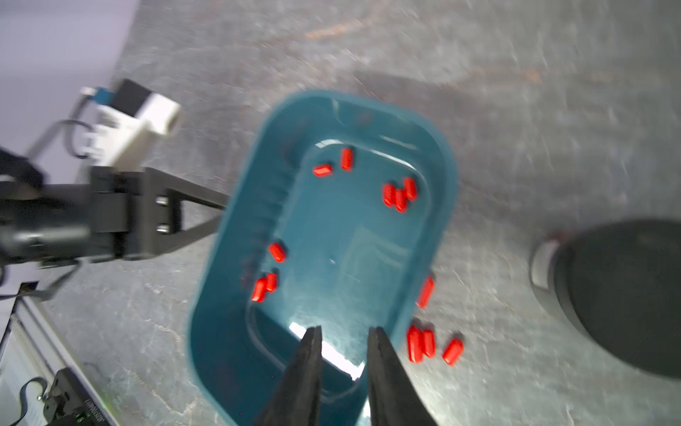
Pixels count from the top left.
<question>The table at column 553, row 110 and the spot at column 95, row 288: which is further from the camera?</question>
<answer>spot at column 95, row 288</answer>
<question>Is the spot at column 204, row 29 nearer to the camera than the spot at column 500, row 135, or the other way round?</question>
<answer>spot at column 500, row 135</answer>
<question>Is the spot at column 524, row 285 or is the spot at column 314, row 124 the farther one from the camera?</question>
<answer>spot at column 314, row 124</answer>
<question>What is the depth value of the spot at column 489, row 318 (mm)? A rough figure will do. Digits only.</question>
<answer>182</answer>
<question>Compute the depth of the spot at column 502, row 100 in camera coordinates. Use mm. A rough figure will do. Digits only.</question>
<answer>198</answer>
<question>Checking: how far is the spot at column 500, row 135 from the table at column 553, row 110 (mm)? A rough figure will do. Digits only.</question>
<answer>38</answer>
